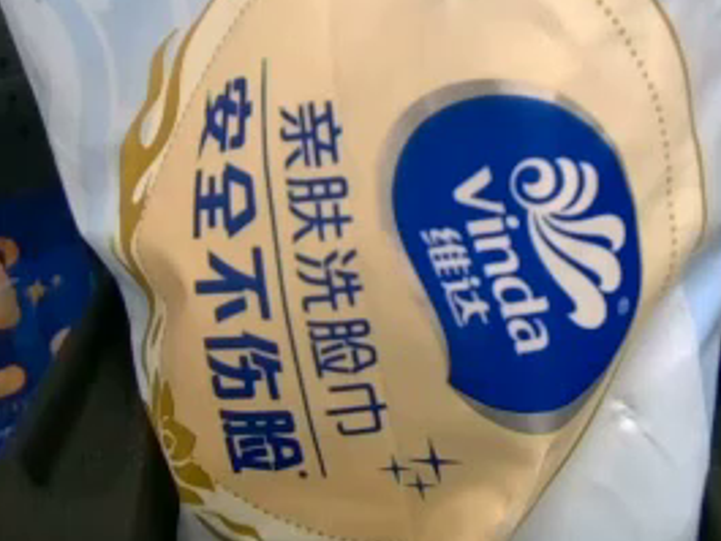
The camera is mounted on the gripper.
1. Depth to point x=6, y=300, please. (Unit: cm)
39.0 cm or so.
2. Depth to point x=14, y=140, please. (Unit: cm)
55.9 cm or so.
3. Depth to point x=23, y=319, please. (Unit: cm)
38.2 cm or so.
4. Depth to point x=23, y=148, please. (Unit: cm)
55.6 cm or so.
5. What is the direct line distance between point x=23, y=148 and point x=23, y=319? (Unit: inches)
My estimate is 8.3 in.
